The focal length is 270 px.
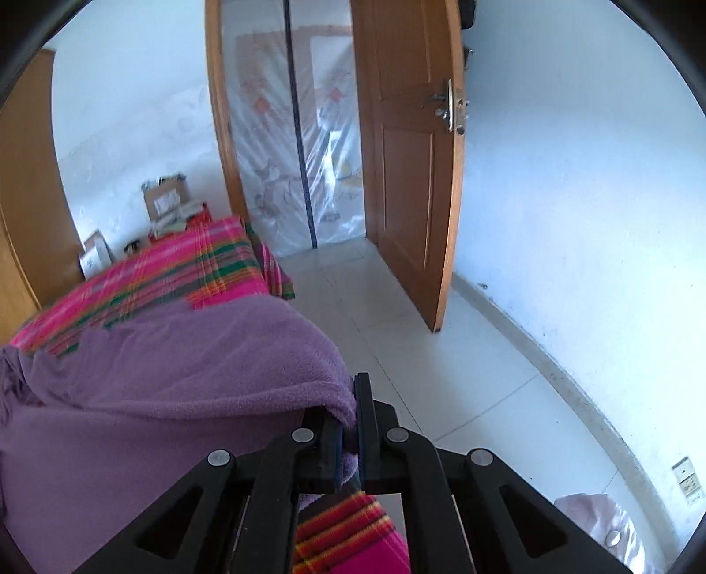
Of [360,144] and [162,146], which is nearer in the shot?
[162,146]

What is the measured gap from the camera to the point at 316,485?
6.6 cm

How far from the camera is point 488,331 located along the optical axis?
1.143 meters

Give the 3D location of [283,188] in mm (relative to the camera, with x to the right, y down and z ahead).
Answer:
(-414, -756, 1539)

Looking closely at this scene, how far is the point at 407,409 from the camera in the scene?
0.903m

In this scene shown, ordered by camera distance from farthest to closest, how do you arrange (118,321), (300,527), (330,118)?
(330,118) > (118,321) > (300,527)

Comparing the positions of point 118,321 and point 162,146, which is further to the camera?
point 162,146

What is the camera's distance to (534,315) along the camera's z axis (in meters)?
0.939

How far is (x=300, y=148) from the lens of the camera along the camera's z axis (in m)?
1.430

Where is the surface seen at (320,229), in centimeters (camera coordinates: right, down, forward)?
(-20.5, -55.0, 180.4)

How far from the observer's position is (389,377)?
3.322 feet

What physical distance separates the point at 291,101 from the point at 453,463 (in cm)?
175.9

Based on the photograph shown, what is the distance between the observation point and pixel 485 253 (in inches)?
44.20

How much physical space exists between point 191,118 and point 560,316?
181.2 cm

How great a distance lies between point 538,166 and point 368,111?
1.002 metres

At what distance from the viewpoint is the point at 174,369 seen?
0.538 feet

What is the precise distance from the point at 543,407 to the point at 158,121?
6.905 feet

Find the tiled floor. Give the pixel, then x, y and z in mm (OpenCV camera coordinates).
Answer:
[397,336], at (208, 116, 1173)
